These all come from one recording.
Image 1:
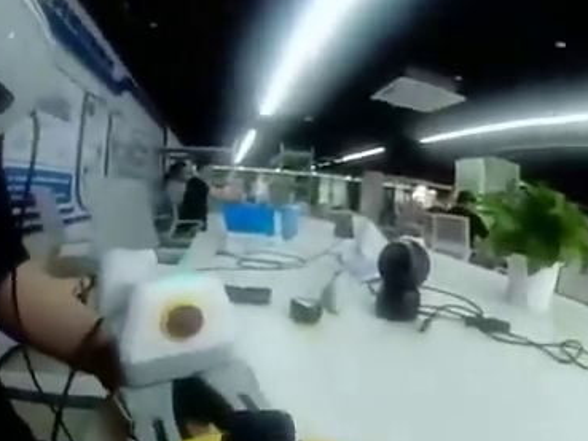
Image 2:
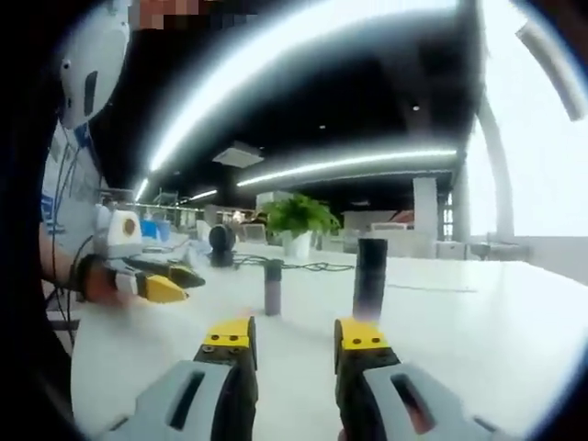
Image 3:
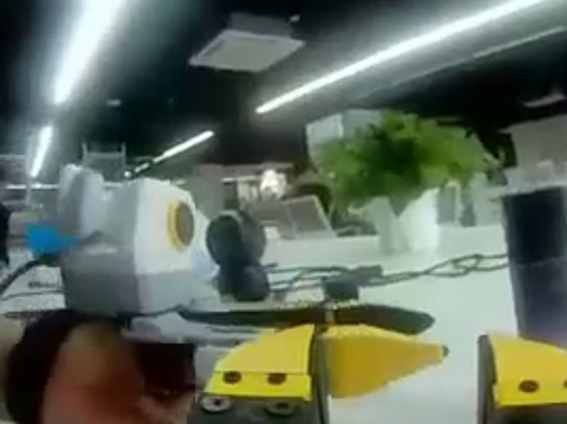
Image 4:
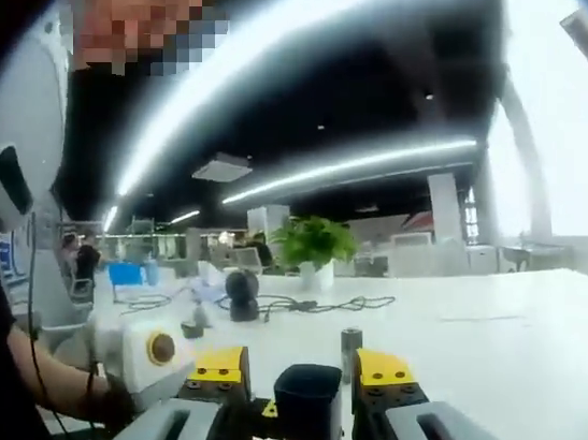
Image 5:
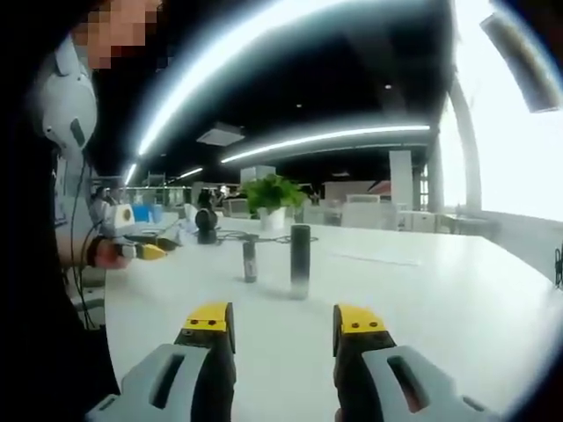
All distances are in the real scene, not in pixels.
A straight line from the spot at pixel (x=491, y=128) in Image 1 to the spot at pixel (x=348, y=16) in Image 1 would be 255cm long.
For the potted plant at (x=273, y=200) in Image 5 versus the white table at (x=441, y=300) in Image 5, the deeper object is the potted plant.
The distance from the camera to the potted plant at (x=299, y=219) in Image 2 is 90cm.
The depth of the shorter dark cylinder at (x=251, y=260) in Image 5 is 35cm.
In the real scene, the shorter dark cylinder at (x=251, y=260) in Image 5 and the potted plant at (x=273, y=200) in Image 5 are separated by 64cm, point to point.
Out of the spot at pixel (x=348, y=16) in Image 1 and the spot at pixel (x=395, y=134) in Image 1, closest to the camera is the spot at pixel (x=348, y=16) in Image 1.
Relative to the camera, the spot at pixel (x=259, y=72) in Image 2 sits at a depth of 171cm.
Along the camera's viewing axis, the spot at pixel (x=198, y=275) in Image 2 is 22cm out.
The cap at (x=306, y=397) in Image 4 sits 7cm from the camera.
